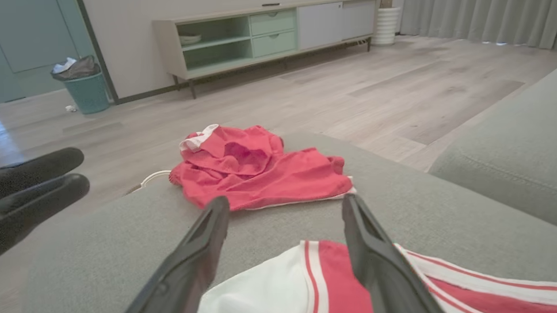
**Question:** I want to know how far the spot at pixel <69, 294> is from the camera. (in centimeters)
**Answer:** 27.5 cm

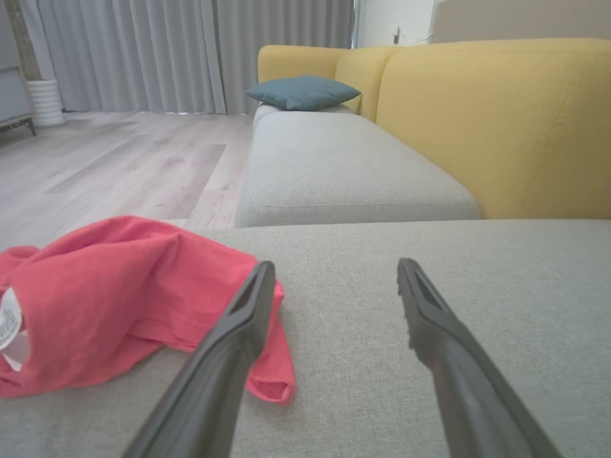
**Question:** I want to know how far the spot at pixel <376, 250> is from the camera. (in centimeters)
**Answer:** 40.5 cm

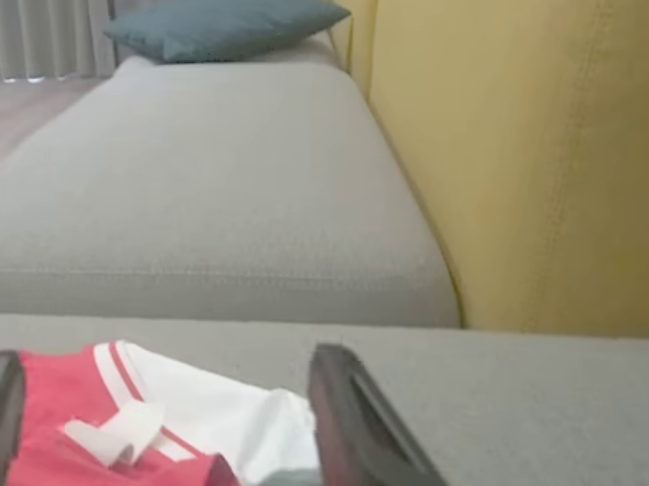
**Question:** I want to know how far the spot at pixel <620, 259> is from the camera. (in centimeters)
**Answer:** 56.7 cm

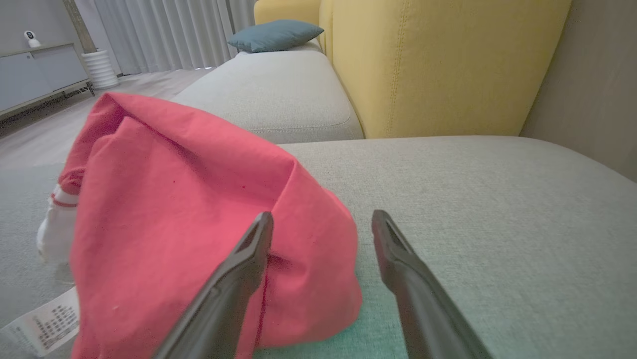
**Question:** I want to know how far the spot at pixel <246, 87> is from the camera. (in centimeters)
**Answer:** 68.0 cm

